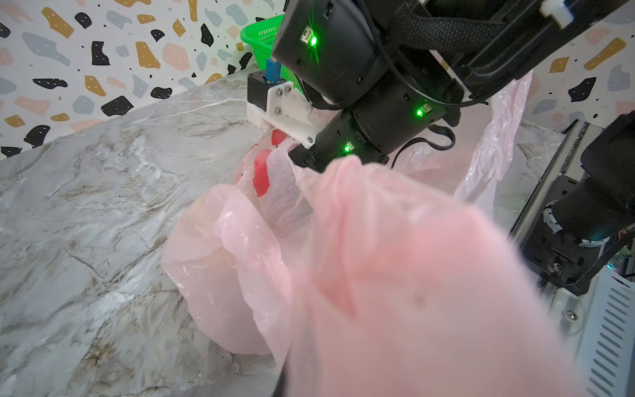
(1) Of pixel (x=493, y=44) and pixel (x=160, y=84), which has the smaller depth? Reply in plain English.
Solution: Pixel (x=493, y=44) is closer to the camera.
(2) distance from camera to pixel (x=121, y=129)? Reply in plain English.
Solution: The depth is 0.457 m.
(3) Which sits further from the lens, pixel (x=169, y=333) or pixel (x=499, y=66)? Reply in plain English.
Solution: Pixel (x=169, y=333).
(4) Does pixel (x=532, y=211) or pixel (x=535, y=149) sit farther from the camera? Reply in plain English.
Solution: The farther one is pixel (x=535, y=149).
